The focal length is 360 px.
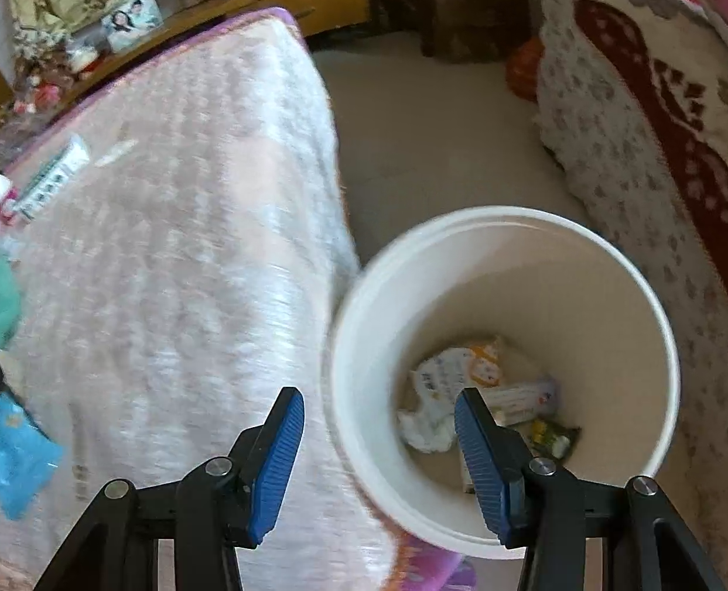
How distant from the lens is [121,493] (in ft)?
0.198

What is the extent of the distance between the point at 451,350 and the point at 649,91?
1.542 ft

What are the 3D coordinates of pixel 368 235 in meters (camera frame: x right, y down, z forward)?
(0.009, -0.131, 0.784)

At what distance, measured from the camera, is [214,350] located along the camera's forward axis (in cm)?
17.0

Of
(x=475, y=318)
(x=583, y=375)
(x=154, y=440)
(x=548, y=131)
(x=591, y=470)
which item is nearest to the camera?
(x=154, y=440)

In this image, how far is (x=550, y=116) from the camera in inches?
27.02

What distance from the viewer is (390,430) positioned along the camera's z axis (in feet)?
1.255

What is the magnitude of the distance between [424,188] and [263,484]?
2.676 ft

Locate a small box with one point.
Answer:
[523, 400]

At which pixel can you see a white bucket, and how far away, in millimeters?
(651, 303), 216 millimeters

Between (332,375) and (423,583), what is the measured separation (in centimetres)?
18.8

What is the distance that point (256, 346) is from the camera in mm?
170

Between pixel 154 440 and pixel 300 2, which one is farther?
pixel 300 2

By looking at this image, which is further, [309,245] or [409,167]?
[409,167]

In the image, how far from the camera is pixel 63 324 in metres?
0.205

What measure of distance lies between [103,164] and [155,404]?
1.058ft

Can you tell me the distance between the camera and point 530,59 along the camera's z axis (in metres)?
0.839

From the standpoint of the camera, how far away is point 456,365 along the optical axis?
0.440 m

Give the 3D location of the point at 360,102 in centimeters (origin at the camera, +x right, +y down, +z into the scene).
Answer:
(-1.5, -62.6, 105.0)

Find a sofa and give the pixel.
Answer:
(722, 219)
